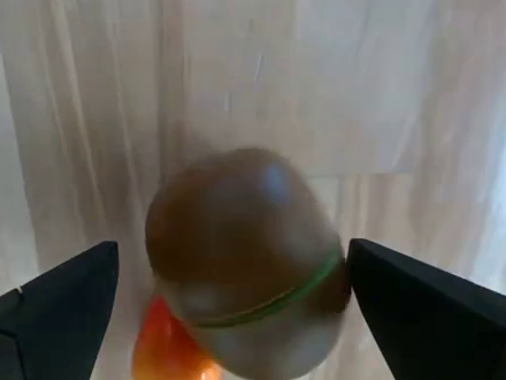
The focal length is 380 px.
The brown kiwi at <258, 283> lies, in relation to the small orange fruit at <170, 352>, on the right side of it in the image.
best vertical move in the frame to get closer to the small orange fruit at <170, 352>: down
